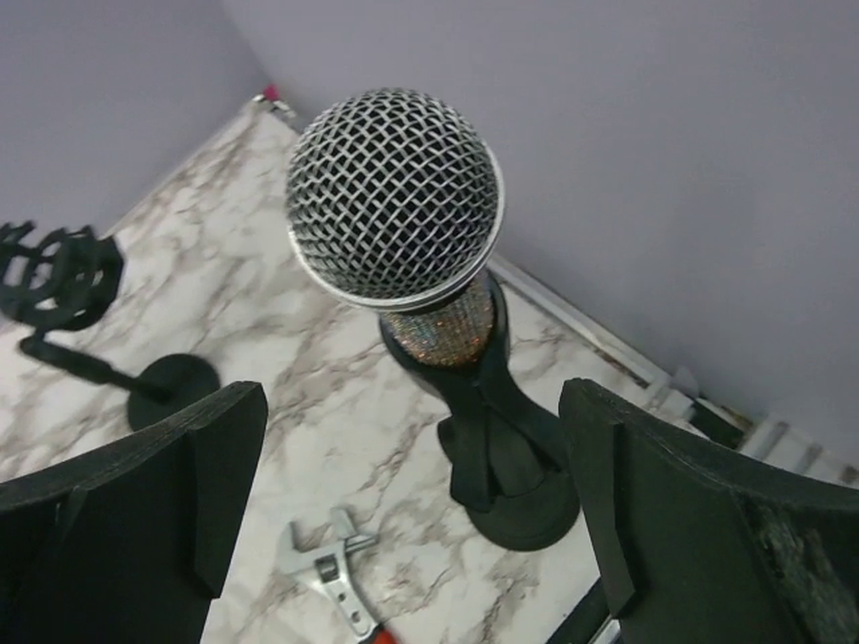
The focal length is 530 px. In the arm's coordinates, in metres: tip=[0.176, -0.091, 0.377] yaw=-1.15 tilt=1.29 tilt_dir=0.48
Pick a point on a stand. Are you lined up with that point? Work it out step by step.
Stand: at (502, 442)
Spot straight below the gripper: (505, 504)
Offset right in the picture ~ 0.022 m
Offset up in the picture ~ -0.007 m (measured in the arm's xy plane; from this camera angle, the point appears above the landing spot)
Picture right, in the arm's axes = (cos(yaw), sin(yaw)) = (cos(-1.15), sin(-1.15)) = (0.408, -0.913)
Picture up, in the arm's axes = (-sin(yaw), cos(yaw)) = (0.913, 0.408)
Move = offset right * picture right + offset up * picture up = 0.022 * (0.408, -0.913) + (-0.007) * (0.913, 0.408) = (0.003, -0.023) m
Target = tip + move = (0.176, -0.091) + (0.003, -0.023) = (0.179, -0.114) m
Distance to move = sqrt(0.003**2 + (-0.023)**2) = 0.023 m
Lined up (within 0.02 m)? 0.023 >= 0.02, so no
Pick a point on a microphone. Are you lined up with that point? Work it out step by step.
Microphone: at (395, 184)
Spot straight below the gripper: (505, 504)
Offset right in the picture ~ 0.011 m (measured in the arm's xy plane; from this camera angle, the point appears left of the landing spot)
Offset up in the picture ~ 0.026 m
Picture right, in the arm's axes = (cos(yaw), sin(yaw)) = (cos(-1.15), sin(-1.15)) = (0.408, -0.913)
Picture up, in the arm's axes = (-sin(yaw), cos(yaw)) = (0.913, 0.408)
Move = offset right * picture right + offset up * picture up = 0.011 * (0.408, -0.913) + 0.026 * (0.913, 0.408) = (0.028, 0.001) m
Target = tip + move = (0.176, -0.091) + (0.028, 0.001) = (0.204, -0.090) m
Distance to move = sqrt(0.028**2 + 0.001**2) = 0.028 m
Lined up (within 0.02 m)? 0.028 >= 0.02, so no
